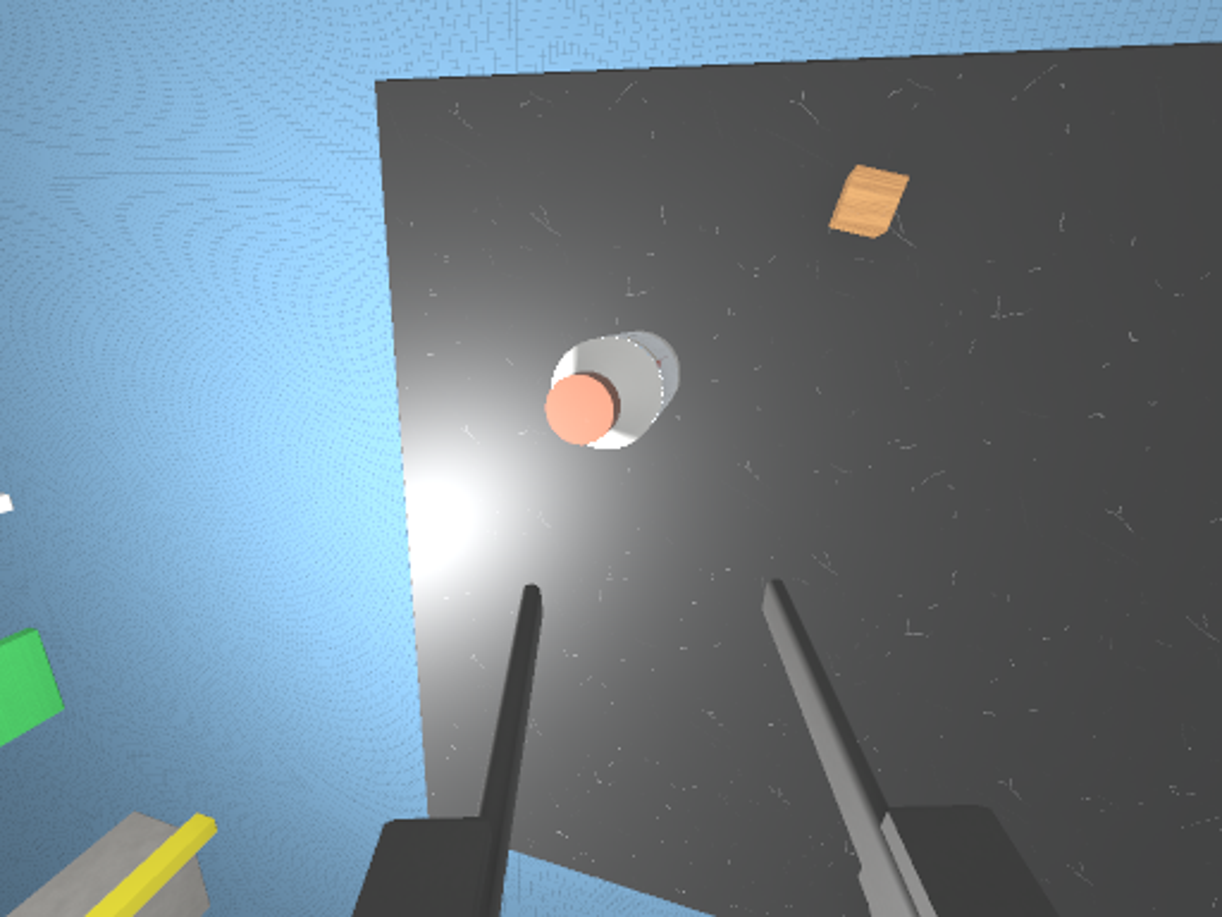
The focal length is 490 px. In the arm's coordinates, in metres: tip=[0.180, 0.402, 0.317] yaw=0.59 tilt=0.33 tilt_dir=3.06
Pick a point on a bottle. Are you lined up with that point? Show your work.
Bottle: pixel (595, 397)
Spot straight below the gripper: (709, 414)
Error right in the image ≈ -0.039 m
Error up in the image ≈ 0.031 m
Image right, in the arm's axes = (cos(yaw), sin(yaw)) = (cos(0.59), sin(0.59)) = (0.831, 0.556)
Image up, in the arm's axes = (-sin(yaw), cos(yaw)) = (-0.556, 0.831)
Move = error right · image right + error up · image up = -0.039 · (0.831, 0.556) + 0.031 · (-0.556, 0.831) = (-0.050, 0.004) m
Target = tip + move = (0.180, 0.402) + (-0.050, 0.004) = (0.130, 0.406) m
Length of the move = √((-0.050)² + 0.004²) = 0.050 m
Lined up (within 0.02 m)? 0.050 ≥ 0.02, so no
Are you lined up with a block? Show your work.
Block: pixel (867, 201)
Spot straight below the gripper: (709, 414)
Error right in the image ≈ 0.076 m
Error up in the image ≈ 0.117 m
Image right, in the arm's axes = (cos(yaw), sin(yaw)) = (cos(0.59), sin(0.59)) = (0.831, 0.556)
Image up, in the arm's axes = (-sin(yaw), cos(yaw)) = (-0.556, 0.831)
Move = error right · image right + error up · image up = 0.076 · (0.831, 0.556) + 0.117 · (-0.556, 0.831) = (-0.002, 0.139) m
Target = tip + move = (0.180, 0.402) + (-0.002, 0.139) = (0.178, 0.541) m
Length of the move = √((-0.002)² + 0.139²) = 0.139 m
Lined up (within 0.02 m)? 0.139 ≥ 0.02, so no
